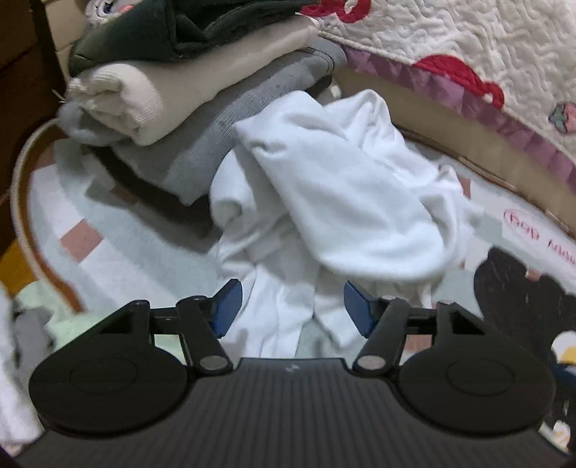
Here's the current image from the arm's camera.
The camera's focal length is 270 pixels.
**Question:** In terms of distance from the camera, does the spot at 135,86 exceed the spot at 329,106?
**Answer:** No

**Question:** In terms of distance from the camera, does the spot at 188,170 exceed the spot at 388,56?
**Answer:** No

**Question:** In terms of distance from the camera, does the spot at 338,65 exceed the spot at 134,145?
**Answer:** Yes

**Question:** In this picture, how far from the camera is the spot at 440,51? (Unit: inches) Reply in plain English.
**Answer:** Estimated at 12.1 in.

